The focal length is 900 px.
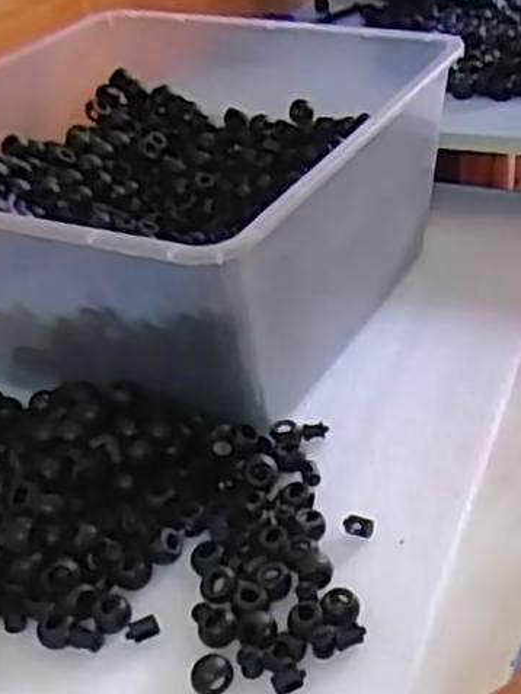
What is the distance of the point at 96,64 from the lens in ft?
2.399

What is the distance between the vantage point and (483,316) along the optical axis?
57.6 cm

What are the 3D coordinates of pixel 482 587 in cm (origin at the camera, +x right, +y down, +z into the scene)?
(10.5, 11.4, 40.8)

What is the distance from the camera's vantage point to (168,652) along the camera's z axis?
40.1 centimetres

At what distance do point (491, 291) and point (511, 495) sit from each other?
0.598 ft

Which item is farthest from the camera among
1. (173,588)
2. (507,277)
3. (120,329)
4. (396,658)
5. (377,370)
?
(507,277)

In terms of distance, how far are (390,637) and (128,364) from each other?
205mm

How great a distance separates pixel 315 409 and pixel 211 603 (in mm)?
143

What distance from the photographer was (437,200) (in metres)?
0.756

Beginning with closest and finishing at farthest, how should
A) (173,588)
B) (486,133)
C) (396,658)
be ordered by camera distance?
(396,658), (173,588), (486,133)

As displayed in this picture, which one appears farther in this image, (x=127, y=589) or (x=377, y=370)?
(x=377, y=370)

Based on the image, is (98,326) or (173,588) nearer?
(173,588)

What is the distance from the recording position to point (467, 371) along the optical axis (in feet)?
1.763

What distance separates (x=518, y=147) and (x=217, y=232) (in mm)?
231

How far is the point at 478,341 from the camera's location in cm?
55.9

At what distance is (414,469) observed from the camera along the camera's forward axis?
1.566 ft

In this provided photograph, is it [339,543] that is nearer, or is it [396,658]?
[396,658]

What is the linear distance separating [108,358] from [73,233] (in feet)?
0.290

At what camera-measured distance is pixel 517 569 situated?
1.361ft

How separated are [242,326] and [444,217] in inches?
11.52

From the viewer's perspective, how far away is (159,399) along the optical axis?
507mm

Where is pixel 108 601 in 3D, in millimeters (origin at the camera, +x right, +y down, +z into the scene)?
(-68, 117, 420)

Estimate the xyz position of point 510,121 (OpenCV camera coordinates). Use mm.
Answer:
(192, -172, 684)
